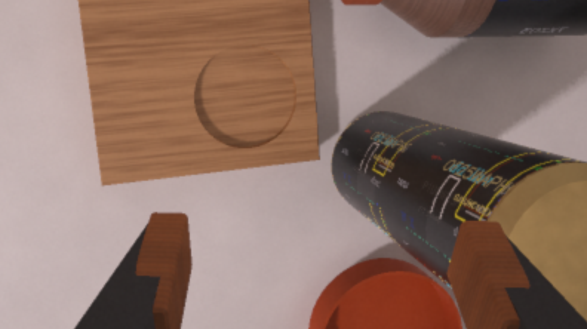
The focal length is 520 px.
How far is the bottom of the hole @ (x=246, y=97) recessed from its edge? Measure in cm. 0.4
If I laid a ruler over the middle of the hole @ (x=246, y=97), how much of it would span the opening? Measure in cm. 4.7
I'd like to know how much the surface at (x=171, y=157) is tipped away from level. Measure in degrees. 0
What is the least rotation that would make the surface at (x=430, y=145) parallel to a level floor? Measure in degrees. 90
